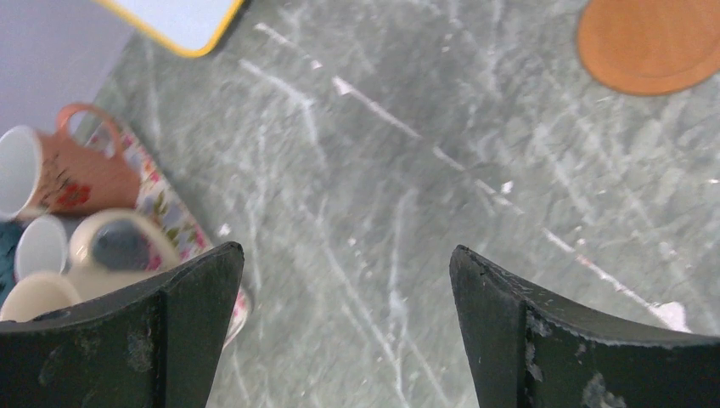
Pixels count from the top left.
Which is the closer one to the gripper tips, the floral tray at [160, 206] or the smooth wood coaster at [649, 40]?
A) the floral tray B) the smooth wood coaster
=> B
